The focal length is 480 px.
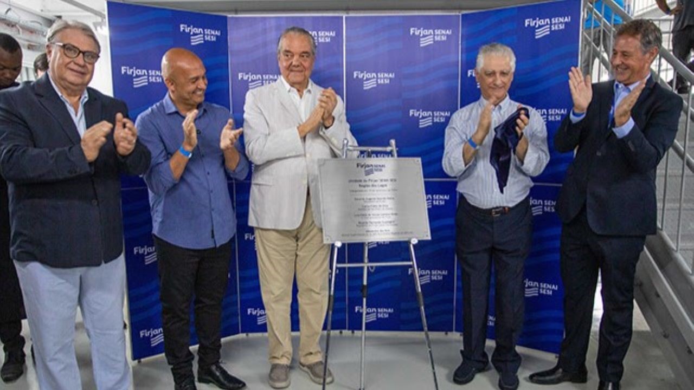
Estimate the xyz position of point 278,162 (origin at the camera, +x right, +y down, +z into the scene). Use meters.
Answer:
(-0.37, -0.18, 2.59)

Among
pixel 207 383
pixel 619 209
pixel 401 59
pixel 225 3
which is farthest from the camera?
pixel 225 3

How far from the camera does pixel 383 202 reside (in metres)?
2.41

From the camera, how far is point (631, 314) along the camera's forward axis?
8.00ft

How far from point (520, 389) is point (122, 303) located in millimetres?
2162

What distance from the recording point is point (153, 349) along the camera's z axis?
3.12 m

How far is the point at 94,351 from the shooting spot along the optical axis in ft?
6.87

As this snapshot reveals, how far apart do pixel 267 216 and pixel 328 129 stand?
22.9 inches

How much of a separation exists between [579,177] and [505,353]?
1.06 metres

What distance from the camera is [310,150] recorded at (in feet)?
8.61

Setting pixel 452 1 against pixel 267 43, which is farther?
pixel 452 1

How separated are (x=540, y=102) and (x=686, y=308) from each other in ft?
4.49

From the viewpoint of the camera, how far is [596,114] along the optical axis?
2.41 metres

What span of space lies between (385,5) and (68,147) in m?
7.06

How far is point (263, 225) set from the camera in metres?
2.64

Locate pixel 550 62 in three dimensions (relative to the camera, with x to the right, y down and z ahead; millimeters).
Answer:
(1236, -810, 2912)

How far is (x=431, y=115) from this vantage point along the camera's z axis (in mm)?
3291

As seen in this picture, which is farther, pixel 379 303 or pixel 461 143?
pixel 379 303

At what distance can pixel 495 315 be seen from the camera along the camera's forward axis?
2746mm

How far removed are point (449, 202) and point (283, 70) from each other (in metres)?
1.51

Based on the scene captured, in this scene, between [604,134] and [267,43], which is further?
[267,43]

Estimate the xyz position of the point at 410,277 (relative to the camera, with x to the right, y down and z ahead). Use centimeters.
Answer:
(45, 60, 344)

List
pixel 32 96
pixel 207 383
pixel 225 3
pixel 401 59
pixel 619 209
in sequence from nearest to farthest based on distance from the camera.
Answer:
pixel 32 96
pixel 619 209
pixel 207 383
pixel 401 59
pixel 225 3
